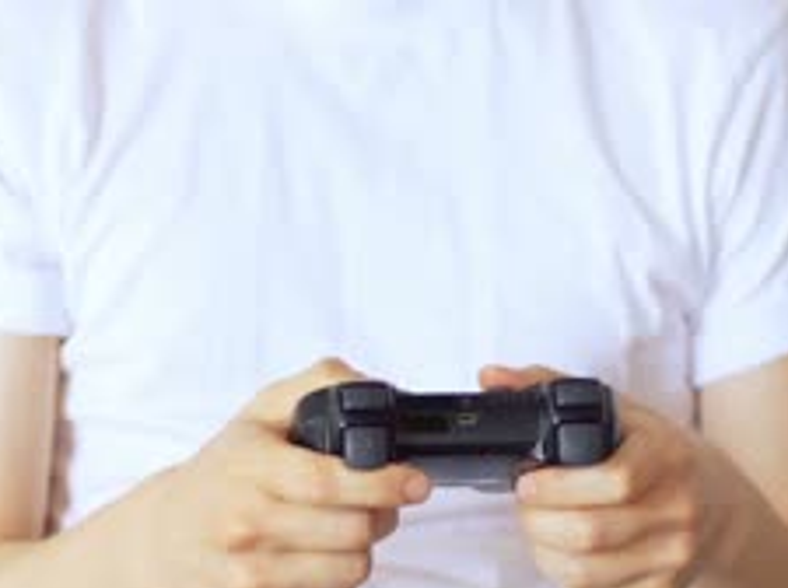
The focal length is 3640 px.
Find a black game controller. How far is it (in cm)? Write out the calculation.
Location: (464, 428)
Opposite edges: (295, 428), (618, 432)
Size in the image = sqrt((618 - 295)^2 + (432 - 428)^2) = 323 px
Real size: about 15.5 cm
Distance from the camera = focal length * real size / size in the image = 3640 * 15.5 / 323 = 174.7 cm
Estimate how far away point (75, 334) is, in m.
2.058
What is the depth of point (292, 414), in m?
1.813
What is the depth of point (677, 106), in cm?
207.1
